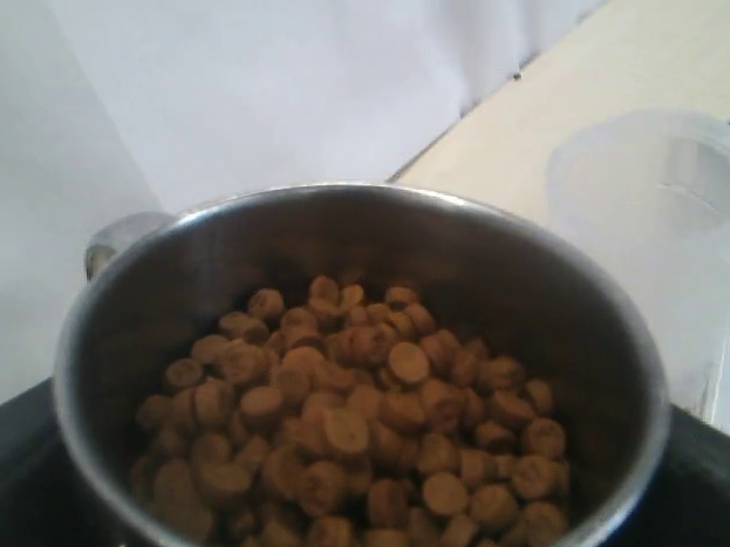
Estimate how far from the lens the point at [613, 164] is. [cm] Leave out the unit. 24.9
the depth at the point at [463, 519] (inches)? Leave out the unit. 2.3
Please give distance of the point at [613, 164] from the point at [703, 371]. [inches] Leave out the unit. 4.2
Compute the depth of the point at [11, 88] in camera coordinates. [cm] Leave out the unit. 29.4
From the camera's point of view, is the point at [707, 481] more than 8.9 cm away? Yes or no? No.
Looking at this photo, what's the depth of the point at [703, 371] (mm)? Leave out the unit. 272
